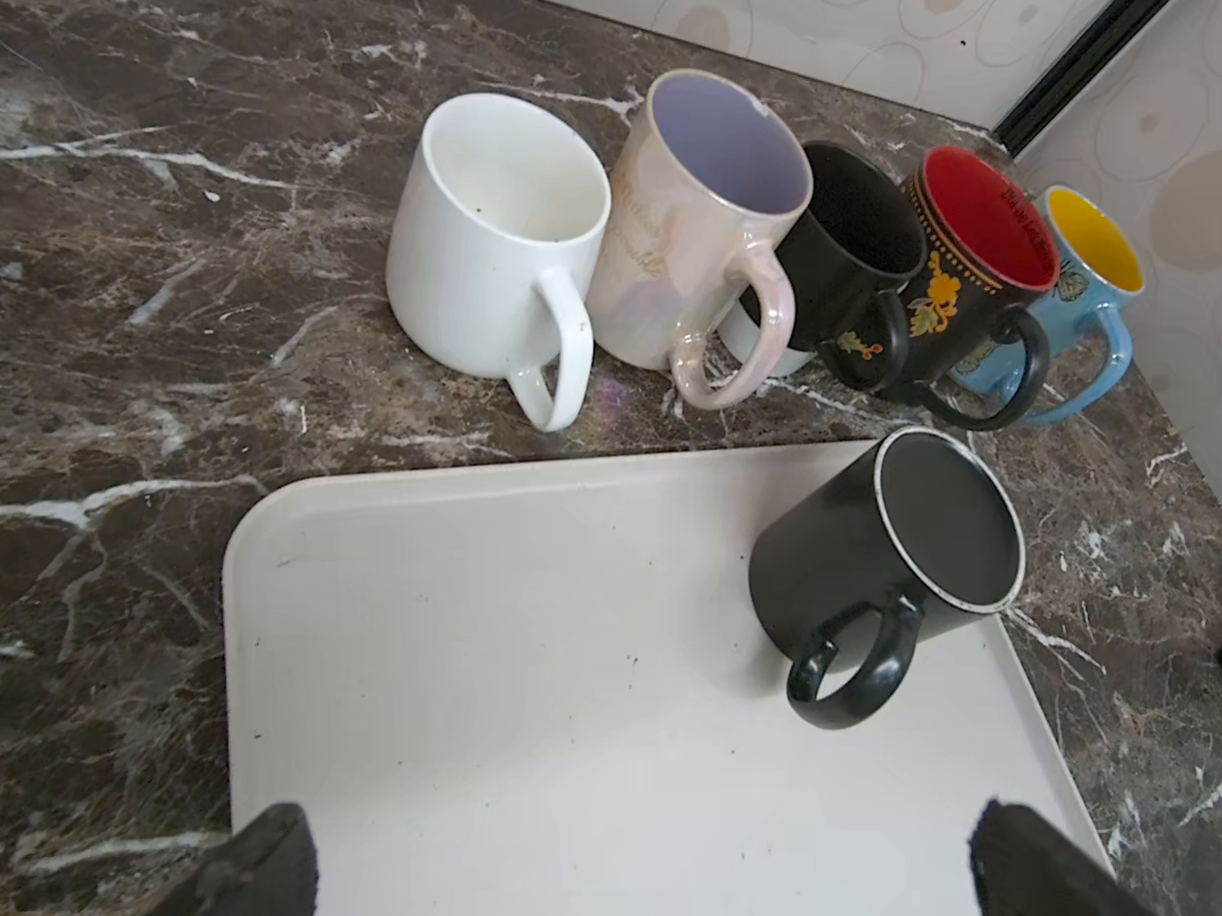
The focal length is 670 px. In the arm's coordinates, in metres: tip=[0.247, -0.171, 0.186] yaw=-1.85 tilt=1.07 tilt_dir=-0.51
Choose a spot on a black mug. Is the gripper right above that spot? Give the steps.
Black mug: pixel (899, 546)
Spot straight below the gripper: (437, 894)
Offset right in the picture ≈ 0.142 m
Offset up in the picture ≈ 0.106 m
Picture right, in the arm's axes = (cos(yaw), sin(yaw)) = (cos(-1.85), sin(-1.85)) = (-0.276, -0.961)
Picture up, in the arm's axes = (-sin(yaw), cos(yaw)) = (0.961, -0.276)
Move = offset right × picture right + offset up × picture up = 0.142 × (-0.276, -0.961) + 0.106 × (0.961, -0.276) = (0.063, -0.166) m
Target = tip + move = (0.247, -0.171) + (0.063, -0.166) = (0.310, -0.337) m
Distance to move = √(0.063² + (-0.166)²) = 0.178 m
Lined up (within 0.02 m)? 0.178 ≥ 0.02, so no
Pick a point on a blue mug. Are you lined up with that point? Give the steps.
Blue mug: pixel (1099, 284)
Spot straight below the gripper: (437, 894)
Offset right in the picture ≈ 0.330 m
Offset up in the picture ≈ 0.298 m
Picture right, in the arm's axes = (cos(yaw), sin(yaw)) = (cos(-1.85), sin(-1.85)) = (-0.276, -0.961)
Picture up, in the arm's axes = (-sin(yaw), cos(yaw)) = (0.961, -0.276)
Move = offset right × picture right + offset up × picture up = 0.330 × (-0.276, -0.961) + 0.298 × (0.961, -0.276) = (0.195, -0.399) m
Target = tip + move = (0.247, -0.171) + (0.195, -0.399) = (0.442, -0.570) m
Distance to move = √(0.195² + (-0.399)²) = 0.444 m
Lined up (within 0.02 m)? 0.444 ≥ 0.02, so no
